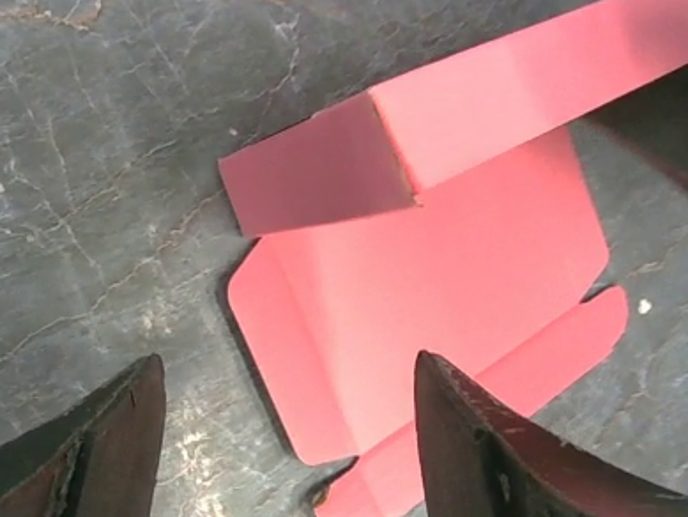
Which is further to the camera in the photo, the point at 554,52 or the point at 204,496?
the point at 204,496

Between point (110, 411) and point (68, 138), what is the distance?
103mm

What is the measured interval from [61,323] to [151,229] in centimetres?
3.6

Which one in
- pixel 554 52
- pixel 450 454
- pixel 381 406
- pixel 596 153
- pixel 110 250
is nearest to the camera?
pixel 450 454

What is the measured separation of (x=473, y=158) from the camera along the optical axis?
14.8 cm

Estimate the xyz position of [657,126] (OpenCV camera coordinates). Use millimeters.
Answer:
(95, -40, 219)

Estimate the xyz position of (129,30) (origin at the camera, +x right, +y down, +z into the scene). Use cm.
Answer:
(-6.1, -6.4, 19.5)

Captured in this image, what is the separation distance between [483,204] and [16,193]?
161 mm

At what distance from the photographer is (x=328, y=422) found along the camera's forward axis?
218 mm

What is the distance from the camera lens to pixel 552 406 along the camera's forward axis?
274mm

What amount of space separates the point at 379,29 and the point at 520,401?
143mm

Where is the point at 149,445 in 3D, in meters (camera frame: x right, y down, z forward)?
(-0.037, 0.035, 0.128)

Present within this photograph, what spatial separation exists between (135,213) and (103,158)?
0.017 meters

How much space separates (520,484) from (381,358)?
0.488 feet

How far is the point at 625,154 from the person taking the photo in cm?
30.6

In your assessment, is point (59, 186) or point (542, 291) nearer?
point (59, 186)

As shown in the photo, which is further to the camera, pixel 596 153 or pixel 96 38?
pixel 596 153

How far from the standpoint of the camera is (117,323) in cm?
18.8

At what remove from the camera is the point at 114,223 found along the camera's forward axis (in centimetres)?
18.9

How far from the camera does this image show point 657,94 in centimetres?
21.8

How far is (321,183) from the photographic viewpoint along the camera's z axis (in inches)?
6.47

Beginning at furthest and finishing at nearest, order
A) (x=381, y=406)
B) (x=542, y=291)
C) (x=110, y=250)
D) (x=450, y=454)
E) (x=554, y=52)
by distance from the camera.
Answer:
(x=542, y=291) → (x=381, y=406) → (x=110, y=250) → (x=554, y=52) → (x=450, y=454)

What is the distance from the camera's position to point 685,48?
0.185 metres
